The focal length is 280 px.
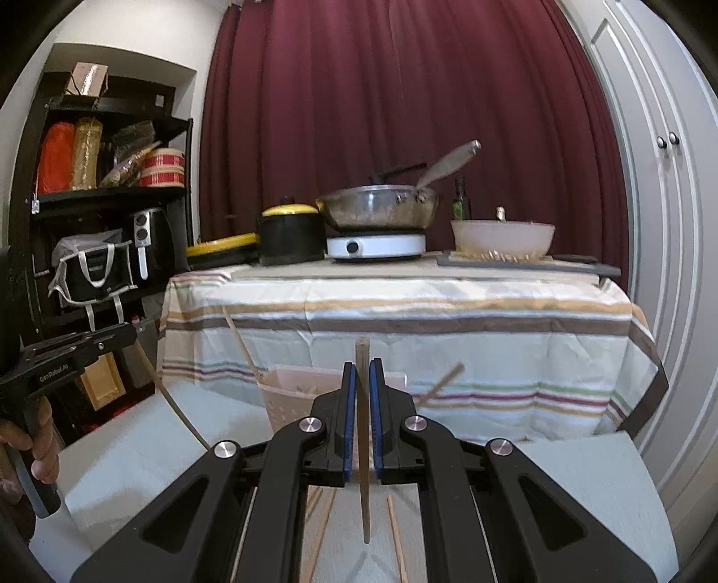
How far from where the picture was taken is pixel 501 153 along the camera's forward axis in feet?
2.468

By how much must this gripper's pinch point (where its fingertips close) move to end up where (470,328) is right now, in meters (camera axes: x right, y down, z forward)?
(0.175, 0.005, 0.291)

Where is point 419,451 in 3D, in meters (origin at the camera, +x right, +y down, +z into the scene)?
(0.017, 0.043, 0.069)

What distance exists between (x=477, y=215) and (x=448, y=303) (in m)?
0.561

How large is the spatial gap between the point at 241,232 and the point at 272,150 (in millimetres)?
397

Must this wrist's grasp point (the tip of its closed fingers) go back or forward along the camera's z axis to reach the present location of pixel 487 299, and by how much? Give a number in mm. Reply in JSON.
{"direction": "forward", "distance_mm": 283}

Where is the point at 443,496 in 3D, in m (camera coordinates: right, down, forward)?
(0.018, 0.043, 0.048)

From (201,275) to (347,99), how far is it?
83.1cm

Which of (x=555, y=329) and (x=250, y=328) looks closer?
(x=555, y=329)

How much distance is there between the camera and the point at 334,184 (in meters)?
0.996

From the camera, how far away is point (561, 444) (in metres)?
0.308

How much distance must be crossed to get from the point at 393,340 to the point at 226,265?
0.596 metres

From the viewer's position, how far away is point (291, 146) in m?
0.987

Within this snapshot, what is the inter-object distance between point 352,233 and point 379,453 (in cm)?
56.2

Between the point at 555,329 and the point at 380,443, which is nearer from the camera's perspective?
the point at 380,443

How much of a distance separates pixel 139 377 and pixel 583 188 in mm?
1624

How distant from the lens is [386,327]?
473mm

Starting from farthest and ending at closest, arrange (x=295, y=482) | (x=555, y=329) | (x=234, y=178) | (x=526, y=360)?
1. (x=234, y=178)
2. (x=526, y=360)
3. (x=555, y=329)
4. (x=295, y=482)

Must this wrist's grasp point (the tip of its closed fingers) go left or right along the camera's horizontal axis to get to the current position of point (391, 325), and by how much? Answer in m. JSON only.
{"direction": "right", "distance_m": 0.050}

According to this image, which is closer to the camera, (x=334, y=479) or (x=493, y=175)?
(x=334, y=479)

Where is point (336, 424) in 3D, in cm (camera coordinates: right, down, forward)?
(-0.8, 3.8, 7.9)

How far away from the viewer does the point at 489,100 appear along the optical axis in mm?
696

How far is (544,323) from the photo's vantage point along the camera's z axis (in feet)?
1.230

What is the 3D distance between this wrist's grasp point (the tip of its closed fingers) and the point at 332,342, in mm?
394

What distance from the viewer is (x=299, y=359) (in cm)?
55.6

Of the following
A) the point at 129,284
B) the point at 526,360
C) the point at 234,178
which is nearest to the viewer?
the point at 526,360

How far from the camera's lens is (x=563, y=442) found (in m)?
0.309
